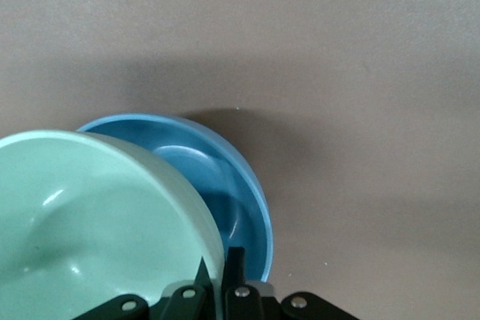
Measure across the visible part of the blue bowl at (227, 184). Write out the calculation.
Actual span ≈ 10.3 cm
Edge pixels: (127, 113), (273, 241)
Span in pixels = √((273 − 127)² + (241 − 113)²) = 194 px
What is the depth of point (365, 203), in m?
0.211
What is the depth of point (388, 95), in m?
0.191
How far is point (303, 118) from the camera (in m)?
0.203
